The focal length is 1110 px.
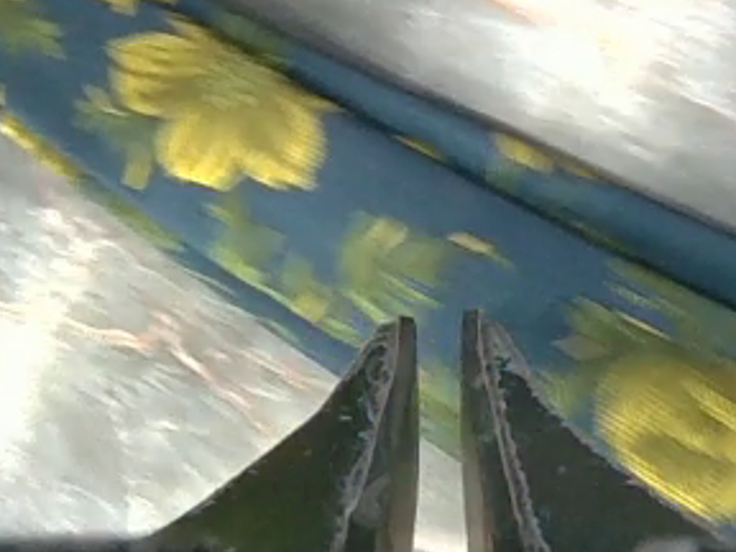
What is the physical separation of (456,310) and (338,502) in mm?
81

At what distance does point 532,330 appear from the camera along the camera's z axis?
0.526 ft

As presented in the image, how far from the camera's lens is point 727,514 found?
0.14 meters

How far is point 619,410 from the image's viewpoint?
6.03 inches

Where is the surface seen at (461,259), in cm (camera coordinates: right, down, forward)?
(1.4, -0.3, 16.6)

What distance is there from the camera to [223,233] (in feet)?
0.62

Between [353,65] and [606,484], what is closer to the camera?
[606,484]

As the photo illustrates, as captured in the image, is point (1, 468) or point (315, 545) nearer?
point (315, 545)

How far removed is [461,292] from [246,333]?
5.5cm

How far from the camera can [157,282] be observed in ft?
0.71

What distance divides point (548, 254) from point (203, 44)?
70 mm

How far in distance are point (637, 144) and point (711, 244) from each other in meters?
0.02

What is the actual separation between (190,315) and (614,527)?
143 millimetres

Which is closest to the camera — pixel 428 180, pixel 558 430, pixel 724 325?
pixel 558 430

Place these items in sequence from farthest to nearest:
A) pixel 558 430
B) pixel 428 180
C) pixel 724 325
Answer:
pixel 428 180
pixel 724 325
pixel 558 430

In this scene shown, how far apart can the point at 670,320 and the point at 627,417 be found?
0.049ft

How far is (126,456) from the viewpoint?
0.23 m

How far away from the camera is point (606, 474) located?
0.09 metres

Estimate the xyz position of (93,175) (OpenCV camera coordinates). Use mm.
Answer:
(-50, -19, 205)

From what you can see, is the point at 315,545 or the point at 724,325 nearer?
the point at 315,545

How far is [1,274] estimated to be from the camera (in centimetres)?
23.9

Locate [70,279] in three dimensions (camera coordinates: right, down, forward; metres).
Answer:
(-0.060, 0.001, 0.229)

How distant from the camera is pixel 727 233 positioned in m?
0.16
